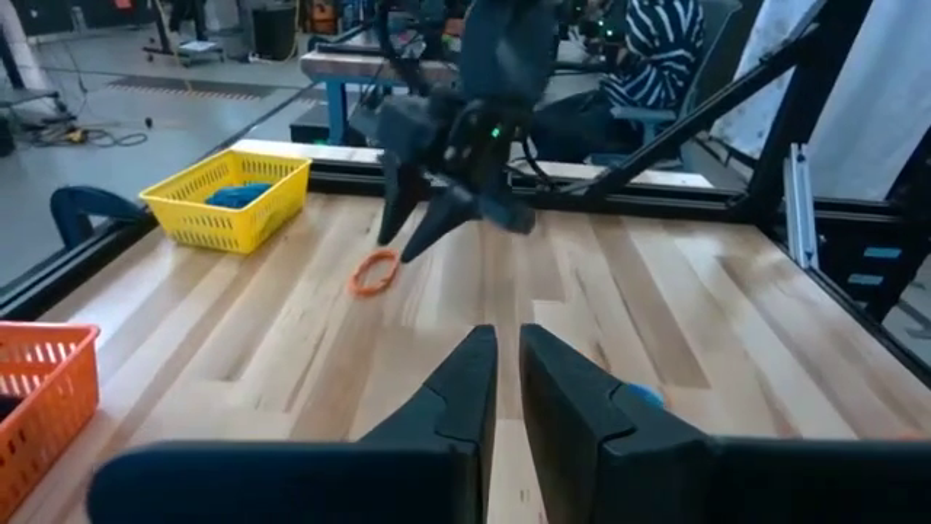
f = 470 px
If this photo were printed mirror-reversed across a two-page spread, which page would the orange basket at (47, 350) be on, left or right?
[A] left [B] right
B
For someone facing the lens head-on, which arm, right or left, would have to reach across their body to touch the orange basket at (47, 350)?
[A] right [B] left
B
